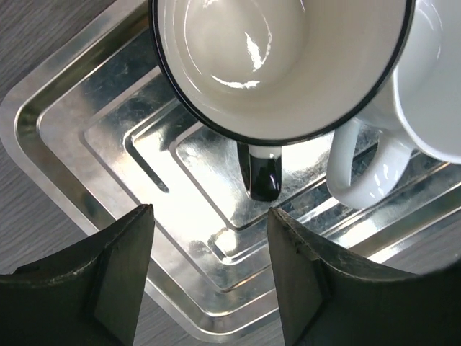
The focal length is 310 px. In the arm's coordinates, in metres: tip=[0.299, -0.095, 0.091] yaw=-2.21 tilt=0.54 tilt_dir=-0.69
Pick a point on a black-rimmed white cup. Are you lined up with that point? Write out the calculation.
Black-rimmed white cup: at (269, 46)
Going straight down, the gripper lands at: (207, 165)
Offset right in the image ≈ 0.034 m
Offset up in the image ≈ 0.076 m
Image right, in the arm's axes = (cos(yaw), sin(yaw)) = (cos(-2.21), sin(-2.21)) = (-0.597, -0.803)
Image up, in the arm's axes = (-sin(yaw), cos(yaw)) = (0.803, -0.597)
Move = offset right × image right + offset up × image up = 0.034 × (-0.597, -0.803) + 0.076 × (0.803, -0.597) = (0.041, -0.073) m
New position = tip + move = (0.299, -0.095) + (0.041, -0.073) = (0.340, -0.168) m
Distance to move = √(0.041² + (-0.073)²) = 0.084 m
Lined up (within 0.02 m)? 0.084 ≥ 0.02, so no
